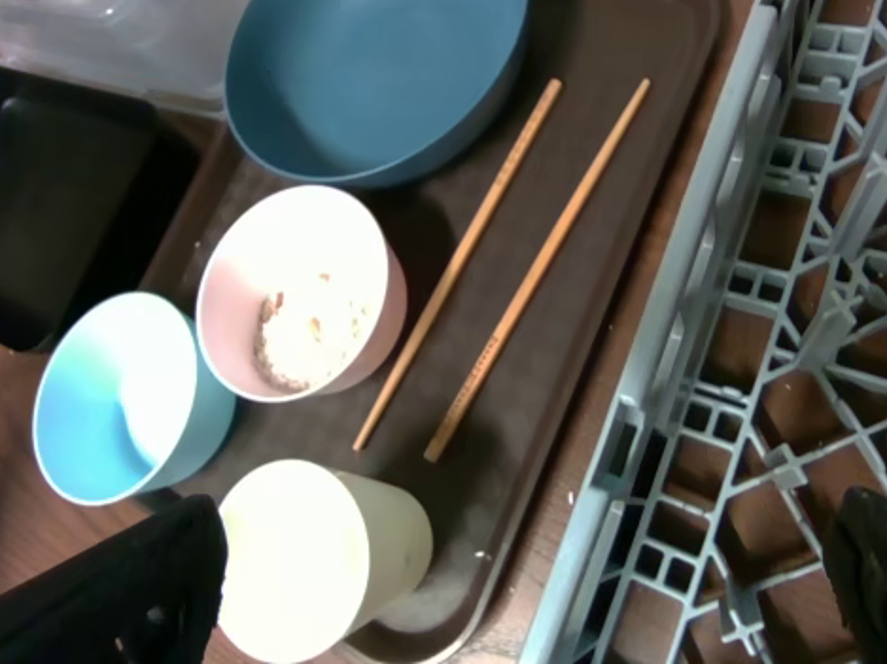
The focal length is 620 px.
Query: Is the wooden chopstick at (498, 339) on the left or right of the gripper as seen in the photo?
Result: left
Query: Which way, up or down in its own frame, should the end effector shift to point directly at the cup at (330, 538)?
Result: down
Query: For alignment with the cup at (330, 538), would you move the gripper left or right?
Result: left
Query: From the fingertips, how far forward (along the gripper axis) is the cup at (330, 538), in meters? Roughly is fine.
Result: 0.11 m
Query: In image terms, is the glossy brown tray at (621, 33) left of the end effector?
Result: no
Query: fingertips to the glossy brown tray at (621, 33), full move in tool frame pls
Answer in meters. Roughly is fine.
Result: right by 0.06 m, then up by 0.08 m, then forward by 0.32 m
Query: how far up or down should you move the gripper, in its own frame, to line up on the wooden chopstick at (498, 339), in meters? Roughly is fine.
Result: down by 0.07 m
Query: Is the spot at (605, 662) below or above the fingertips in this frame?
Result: below
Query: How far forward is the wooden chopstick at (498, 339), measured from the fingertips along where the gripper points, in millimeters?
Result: 219 mm
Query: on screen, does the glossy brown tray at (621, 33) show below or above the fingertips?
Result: above
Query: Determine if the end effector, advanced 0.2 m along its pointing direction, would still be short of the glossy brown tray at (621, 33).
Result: yes
